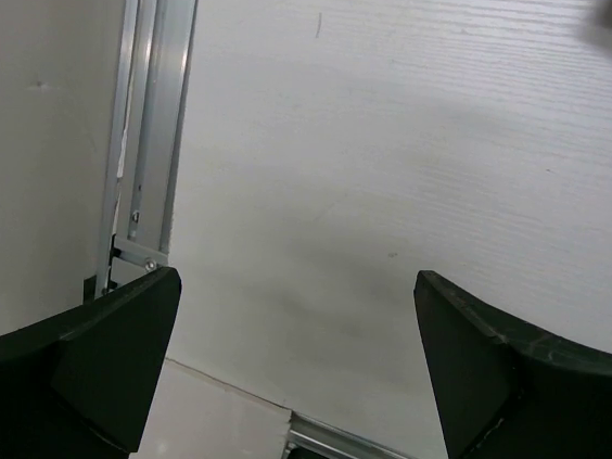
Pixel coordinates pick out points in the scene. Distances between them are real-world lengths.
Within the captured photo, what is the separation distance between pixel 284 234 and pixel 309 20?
12.9cm

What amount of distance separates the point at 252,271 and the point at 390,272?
9.3 cm

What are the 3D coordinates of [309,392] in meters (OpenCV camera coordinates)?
(0.003, 0.114, 0.297)

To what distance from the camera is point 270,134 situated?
26.6 cm

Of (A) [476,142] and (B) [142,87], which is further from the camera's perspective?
(B) [142,87]

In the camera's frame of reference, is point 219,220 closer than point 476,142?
No

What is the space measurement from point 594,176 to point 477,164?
2.27 inches

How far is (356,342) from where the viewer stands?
27.8 centimetres

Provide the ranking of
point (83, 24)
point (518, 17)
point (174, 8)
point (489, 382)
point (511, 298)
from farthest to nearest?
point (83, 24)
point (174, 8)
point (511, 298)
point (518, 17)
point (489, 382)

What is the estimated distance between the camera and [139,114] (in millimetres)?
304

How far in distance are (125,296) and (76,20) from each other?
265 millimetres

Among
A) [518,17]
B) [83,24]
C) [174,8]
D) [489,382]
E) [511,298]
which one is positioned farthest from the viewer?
[83,24]

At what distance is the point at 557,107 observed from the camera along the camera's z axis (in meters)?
0.216

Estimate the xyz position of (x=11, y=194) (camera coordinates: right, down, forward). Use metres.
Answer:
(-0.203, -0.024, 0.293)

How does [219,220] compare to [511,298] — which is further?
[219,220]

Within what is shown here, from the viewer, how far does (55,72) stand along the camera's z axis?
292mm

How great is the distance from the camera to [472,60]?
0.732 feet

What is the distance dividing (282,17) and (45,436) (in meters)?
0.238

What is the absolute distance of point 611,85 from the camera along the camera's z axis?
0.207 metres

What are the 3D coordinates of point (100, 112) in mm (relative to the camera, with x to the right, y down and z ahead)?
(-158, -90, 327)

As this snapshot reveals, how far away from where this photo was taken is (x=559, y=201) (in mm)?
225

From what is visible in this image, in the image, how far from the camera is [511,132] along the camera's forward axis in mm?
225

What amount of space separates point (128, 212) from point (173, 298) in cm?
20.9
